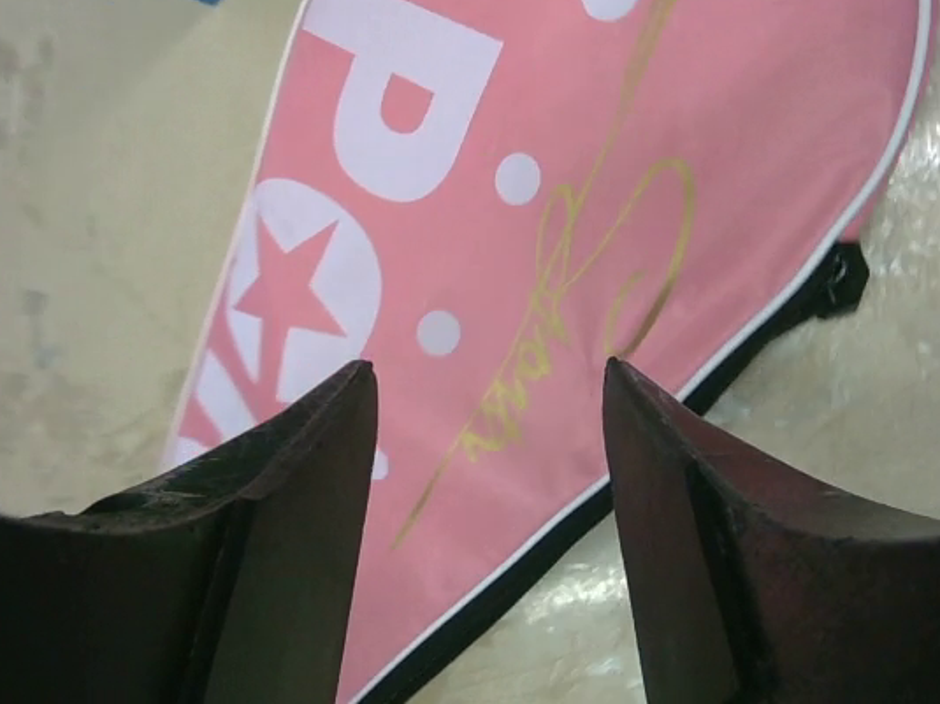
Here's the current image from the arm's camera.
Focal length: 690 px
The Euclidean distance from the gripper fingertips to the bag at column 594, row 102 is 12.3 centimeters.
